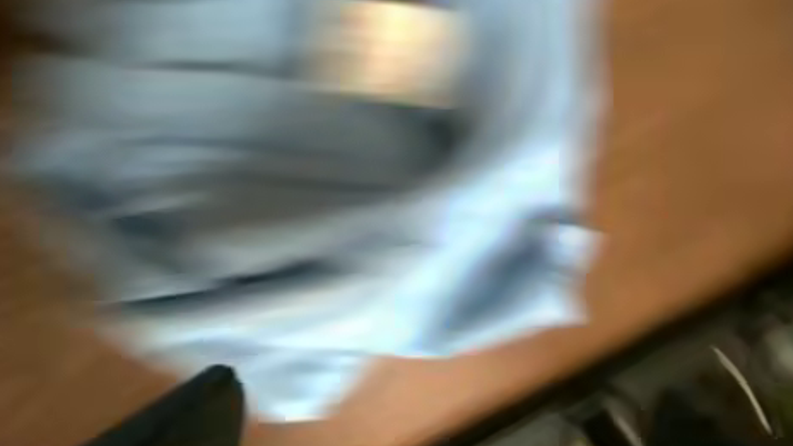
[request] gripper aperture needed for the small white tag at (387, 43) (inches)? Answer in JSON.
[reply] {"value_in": 1.3}
